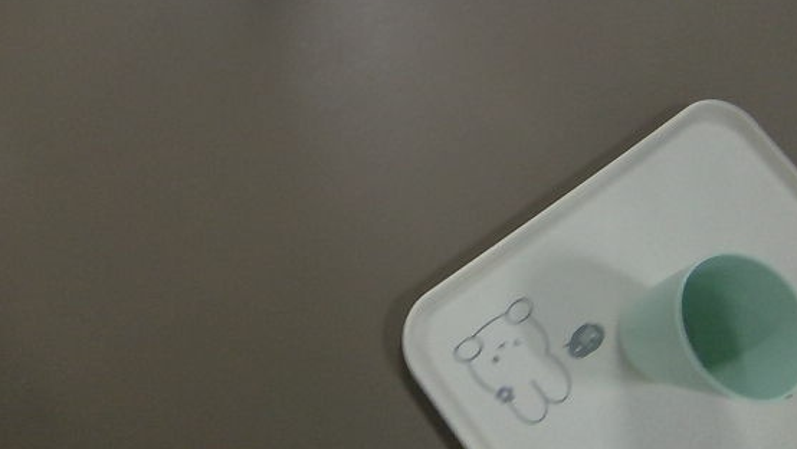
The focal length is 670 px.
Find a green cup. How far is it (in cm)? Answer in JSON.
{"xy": [732, 294], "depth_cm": 37.8}
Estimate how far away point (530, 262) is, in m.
0.425
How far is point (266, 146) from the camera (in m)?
0.428
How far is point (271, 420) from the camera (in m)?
0.375
